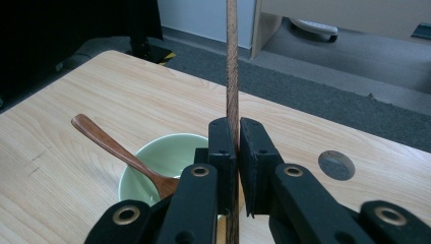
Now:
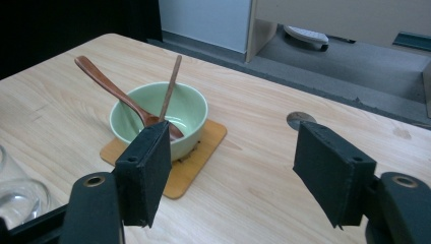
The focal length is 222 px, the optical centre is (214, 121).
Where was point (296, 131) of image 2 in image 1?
[331, 179]
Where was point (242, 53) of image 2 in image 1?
[247, 49]
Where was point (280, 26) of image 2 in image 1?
[285, 18]
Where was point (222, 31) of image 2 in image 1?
[225, 25]
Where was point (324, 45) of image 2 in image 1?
[333, 36]
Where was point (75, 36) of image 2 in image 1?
[72, 40]
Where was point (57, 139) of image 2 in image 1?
[58, 201]
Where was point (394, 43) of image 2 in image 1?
[413, 35]
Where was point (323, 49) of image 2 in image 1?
[332, 40]
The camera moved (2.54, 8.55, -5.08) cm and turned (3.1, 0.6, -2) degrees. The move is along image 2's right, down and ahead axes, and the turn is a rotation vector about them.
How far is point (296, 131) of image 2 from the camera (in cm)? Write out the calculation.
Same point in image 1: (331, 179)
Lens distortion: small
Without the rotation = (331, 179) rotated by (-3.1, -0.6, 2) degrees = (328, 196)
Disparity in y = 196 - 131 = 65 px
Pixels from centre = 196 - 121 = 75 px
Depth = (focal length · move down - pixels from centre · move ahead) / disparity = (222 · 8.55 - 75 · (-5.08)) / 65 = (1898.1 - (-381)) / 65 = 2279.1 / 65 = 35.1 cm
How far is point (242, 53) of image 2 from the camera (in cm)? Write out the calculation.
Same point in image 1: (247, 49)
Lens distortion: small
Without the rotation = (247, 49) rotated by (-3.1, -0.6, 2) degrees = (246, 63)
Disparity in y = 63 - 53 = 10 px
Pixels from centre = 63 - 121 = -58 px
Depth = (focal length · move down - pixels from centre · move ahead) / disparity = (222 · 8.55 - (-58) · (-5.08)) / 10 = (1898.1 - 294.64) / 10 = 1603.46 / 10 = 160.3 cm
